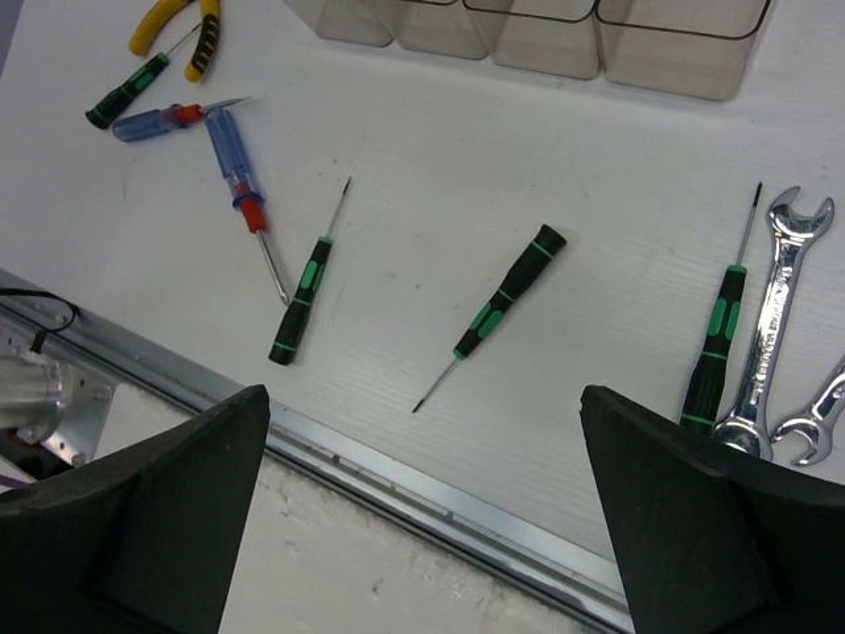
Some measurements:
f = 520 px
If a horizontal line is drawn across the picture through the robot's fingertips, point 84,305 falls above it.
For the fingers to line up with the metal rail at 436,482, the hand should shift 0.007 meters to the right.
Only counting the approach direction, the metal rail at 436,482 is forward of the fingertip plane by 0.063 meters.
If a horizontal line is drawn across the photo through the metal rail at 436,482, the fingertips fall above it.
